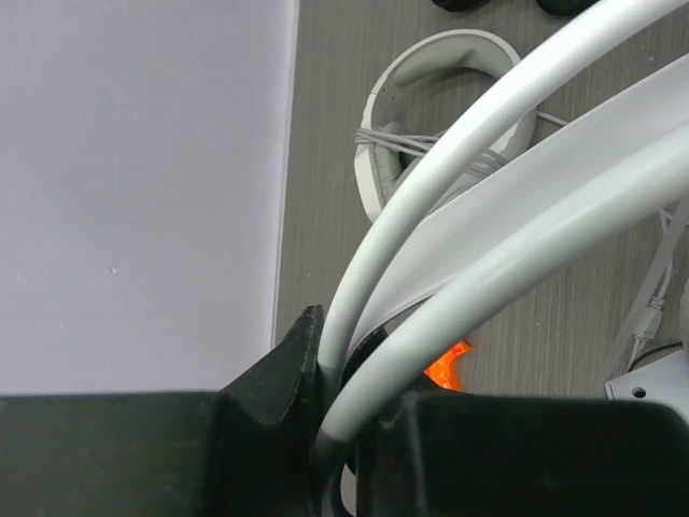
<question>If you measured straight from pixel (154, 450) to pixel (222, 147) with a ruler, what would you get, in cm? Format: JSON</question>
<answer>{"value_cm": 68.4}</answer>
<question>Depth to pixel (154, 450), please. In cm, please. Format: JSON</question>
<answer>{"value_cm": 3.1}</answer>
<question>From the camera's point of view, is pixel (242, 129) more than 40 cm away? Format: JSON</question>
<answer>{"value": true}</answer>
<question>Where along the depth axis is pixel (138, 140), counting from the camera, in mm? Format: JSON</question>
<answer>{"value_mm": 594}</answer>
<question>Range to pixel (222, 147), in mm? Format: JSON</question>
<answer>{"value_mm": 672}</answer>
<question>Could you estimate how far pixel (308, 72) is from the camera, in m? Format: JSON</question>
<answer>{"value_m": 0.679}</answer>
